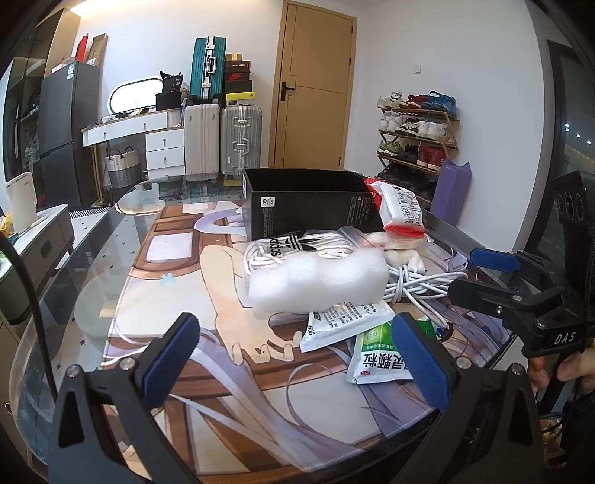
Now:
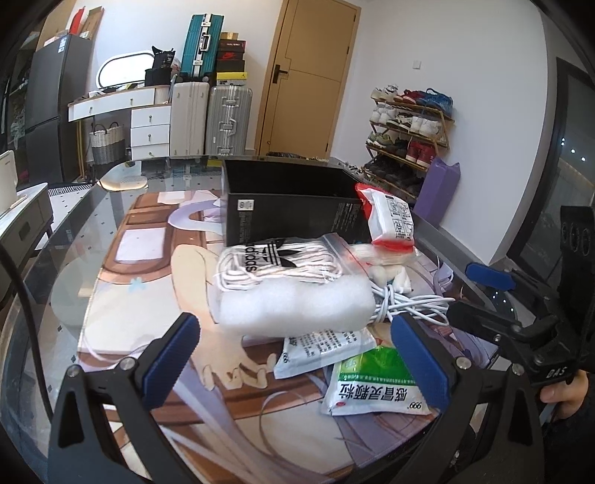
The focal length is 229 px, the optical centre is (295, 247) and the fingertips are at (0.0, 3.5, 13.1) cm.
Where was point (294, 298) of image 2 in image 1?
[315, 268]
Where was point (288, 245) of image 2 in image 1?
[308, 236]
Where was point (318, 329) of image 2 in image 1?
[339, 302]
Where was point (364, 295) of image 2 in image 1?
[378, 263]
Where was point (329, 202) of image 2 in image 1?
[343, 197]
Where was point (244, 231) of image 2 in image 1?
[268, 226]
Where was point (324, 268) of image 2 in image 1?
[341, 251]
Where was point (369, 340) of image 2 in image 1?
[388, 311]
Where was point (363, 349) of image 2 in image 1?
[383, 319]
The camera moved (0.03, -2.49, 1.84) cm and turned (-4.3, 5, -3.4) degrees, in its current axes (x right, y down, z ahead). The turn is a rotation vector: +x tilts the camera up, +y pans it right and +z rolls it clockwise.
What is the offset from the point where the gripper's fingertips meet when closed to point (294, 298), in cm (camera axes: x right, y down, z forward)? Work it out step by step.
In image 1: (315, 268)
Lens distortion: small
Corrected for the turn = (315, 268) rotated by (4.3, -5, 3.4) degrees = (294, 251)
Shift in y = 251 - 298 = -47 px
Pixels from centre = 251 - 247 = 4 px
Depth = (focal length × move down - pixels from centre × move ahead) / shift = (229 × (-2.49) - 4 × 1.84) / (-47) = (-570.21 - 7.36) / (-47) = -577.57 / (-47) = 12.3 cm
Right of the camera = (x - centre x) × depth / focal length = (294 - 295) × 12.3 / 229 = -0.1 cm
Down from the camera = (y - centre y) × depth / focal length = (298 - 247) × 12.3 / 229 = 2.7 cm
From the fingertips = (right, down, depth) - fingertips = (-0.1, 2.7, 12.3) - (0.0, 3.5, 13.1) = (-0.1, -0.8, -0.8) cm
Between the fingers? yes
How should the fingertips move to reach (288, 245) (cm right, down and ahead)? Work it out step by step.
In image 1: (308, 236)
Lens distortion: small
Corrected for the turn = (308, 236) rotated by (4.3, -5, 3.4) degrees = (289, 219)
Shift in y = 219 - 245 = -26 px
Pixels from centre = 219 - 247 = -28 px
Depth = (focal length × move down - pixels from centre × move ahead) / shift = (229 × (-2.49) - (-28) × 1.84) / (-26) = (-570.21 - (-51.52)) / (-26) = -518.69 / (-26) = 19.9 cm
Right of the camera = (x - centre x) × depth / focal length = (288 - 295) × 19.9 / 229 = -0.6 cm
Down from the camera = (y - centre y) × depth / focal length = (245 - 247) × 19.9 / 229 = -0.2 cm
From the fingertips = (right, down, depth) - fingertips = (-0.6, -0.2, 19.9) - (0.0, 3.5, 13.1) = (-0.6, -3.7, 6.8) cm
Between the fingers? no
